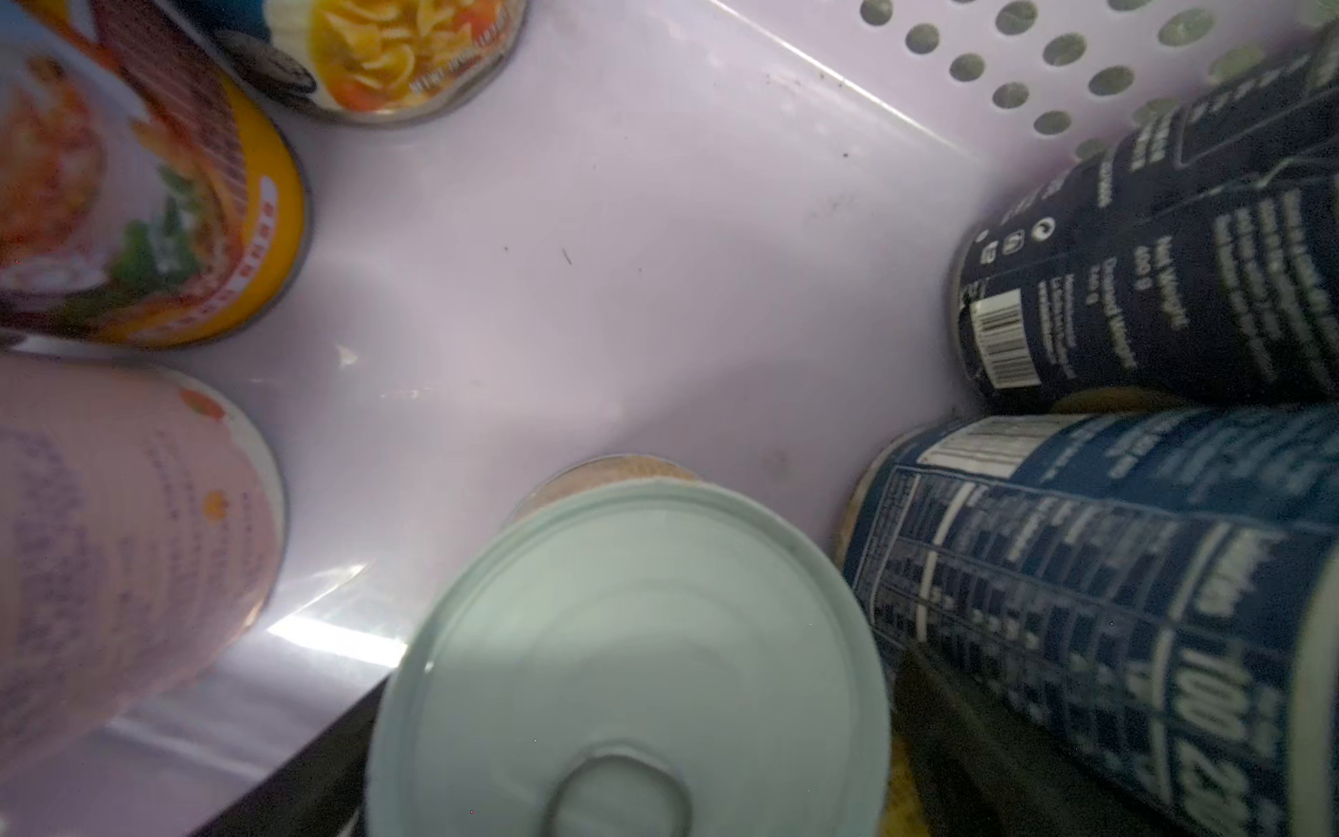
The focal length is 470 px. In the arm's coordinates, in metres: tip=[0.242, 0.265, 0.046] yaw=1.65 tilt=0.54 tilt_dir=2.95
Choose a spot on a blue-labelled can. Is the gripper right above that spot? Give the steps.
Blue-labelled can: at (1123, 579)
Spot straight below the gripper: (675, 674)
Offset right in the picture ~ 0.056 m
Offset up in the picture ~ 0.027 m
Picture right, in the arm's axes = (cos(yaw), sin(yaw)) = (cos(1.65), sin(1.65)) = (-0.079, 0.997)
Picture up, in the arm's axes = (-sin(yaw), cos(yaw)) = (-0.997, -0.079)
Move = offset right * picture right + offset up * picture up = 0.056 * (-0.079, 0.997) + 0.027 * (-0.997, -0.079) = (-0.031, 0.054) m
Goal = tip + move = (0.242, 0.265) + (-0.031, 0.054) = (0.211, 0.319) m
Length of the move = sqrt((-0.031)**2 + 0.054**2) = 0.062 m
Lined up (within 0.02 m)? 0.062 >= 0.02, so no
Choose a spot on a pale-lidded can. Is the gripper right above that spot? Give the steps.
Pale-lidded can: at (631, 638)
Spot straight below the gripper: (675, 674)
Offset right in the picture ~ -0.011 m
Offset up in the picture ~ 0.017 m
Picture right, in the arm's axes = (cos(yaw), sin(yaw)) = (cos(1.65), sin(1.65)) = (-0.079, 0.997)
Picture up, in the arm's axes = (-sin(yaw), cos(yaw)) = (-0.997, -0.079)
Move = offset right * picture right + offset up * picture up = -0.011 * (-0.079, 0.997) + 0.017 * (-0.997, -0.079) = (-0.016, -0.012) m
Goal = tip + move = (0.242, 0.265) + (-0.016, -0.012) = (0.226, 0.253) m
Length of the move = sqrt((-0.016)**2 + (-0.012)**2) = 0.02000 m
Lined up (within 0.02 m)? 0.02000 >= 0.02, so no
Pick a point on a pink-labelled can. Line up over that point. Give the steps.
Pink-labelled can: at (122, 543)
Spot straight below the gripper: (675, 674)
Offset right in the picture ~ -0.094 m
Offset up in the picture ~ 0.029 m
Picture right, in the arm's axes = (cos(yaw), sin(yaw)) = (cos(1.65), sin(1.65)) = (-0.079, 0.997)
Picture up, in the arm's axes = (-sin(yaw), cos(yaw)) = (-0.997, -0.079)
Move = offset right * picture right + offset up * picture up = -0.094 * (-0.079, 0.997) + 0.029 * (-0.997, -0.079) = (-0.021, -0.096) m
Goal = tip + move = (0.242, 0.265) + (-0.021, -0.096) = (0.221, 0.169) m
Length of the move = sqrt((-0.021)**2 + (-0.096)**2) = 0.098 m
Lined up to begin with (within 0.02 m)? 0.098 >= 0.02, so no
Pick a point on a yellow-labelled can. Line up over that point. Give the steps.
Yellow-labelled can: at (146, 181)
Spot straight below the gripper: (675, 674)
Offset right in the picture ~ -0.095 m
Offset up in the picture ~ 0.086 m
Picture right, in the arm's axes = (cos(yaw), sin(yaw)) = (cos(1.65), sin(1.65)) = (-0.079, 0.997)
Picture up, in the arm's axes = (-sin(yaw), cos(yaw)) = (-0.997, -0.079)
Move = offset right * picture right + offset up * picture up = -0.095 * (-0.079, 0.997) + 0.086 * (-0.997, -0.079) = (-0.078, -0.102) m
Goal = tip + move = (0.242, 0.265) + (-0.078, -0.102) = (0.164, 0.163) m
Length of the move = sqrt((-0.078)**2 + (-0.102)**2) = 0.128 m
Lined up to begin with (within 0.02 m)? 0.128 >= 0.02, so no
